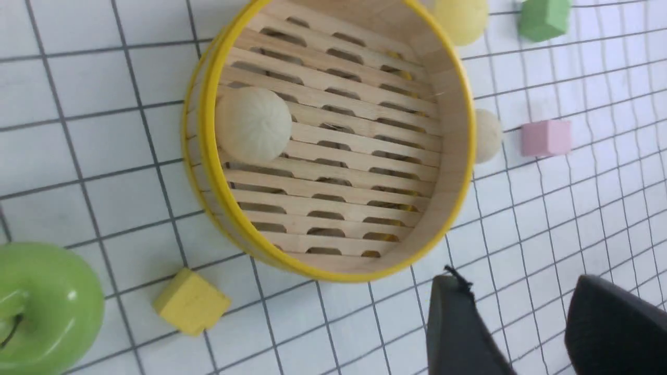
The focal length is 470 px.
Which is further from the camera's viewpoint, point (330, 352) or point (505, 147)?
point (505, 147)

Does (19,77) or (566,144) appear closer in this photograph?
(19,77)

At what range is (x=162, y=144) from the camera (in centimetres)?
33.0

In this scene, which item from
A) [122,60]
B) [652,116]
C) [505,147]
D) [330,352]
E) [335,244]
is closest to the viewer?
[122,60]

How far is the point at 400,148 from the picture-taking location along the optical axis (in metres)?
0.390

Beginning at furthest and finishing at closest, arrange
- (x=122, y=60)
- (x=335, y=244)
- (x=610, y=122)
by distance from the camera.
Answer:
1. (x=610, y=122)
2. (x=335, y=244)
3. (x=122, y=60)

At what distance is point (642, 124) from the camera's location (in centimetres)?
64.0

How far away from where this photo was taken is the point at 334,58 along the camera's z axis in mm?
359

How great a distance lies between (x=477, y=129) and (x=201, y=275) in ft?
0.886

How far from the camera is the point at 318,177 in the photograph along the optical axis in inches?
14.03

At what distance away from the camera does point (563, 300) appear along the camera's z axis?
1.802ft

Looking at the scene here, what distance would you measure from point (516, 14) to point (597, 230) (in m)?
0.284

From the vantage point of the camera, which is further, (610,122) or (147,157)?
(610,122)

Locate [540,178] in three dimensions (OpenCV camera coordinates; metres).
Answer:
(0.231, -0.017, 0.534)

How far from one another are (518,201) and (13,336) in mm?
460

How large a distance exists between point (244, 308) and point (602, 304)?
0.979 ft

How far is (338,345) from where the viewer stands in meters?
0.403

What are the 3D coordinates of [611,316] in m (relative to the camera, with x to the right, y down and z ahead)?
(0.057, 0.026, 0.098)

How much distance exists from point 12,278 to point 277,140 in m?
0.162

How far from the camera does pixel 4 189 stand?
11.30 inches

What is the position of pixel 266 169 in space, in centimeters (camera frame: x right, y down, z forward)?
(-4.9, -1.7, 33.2)

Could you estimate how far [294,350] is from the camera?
384 mm
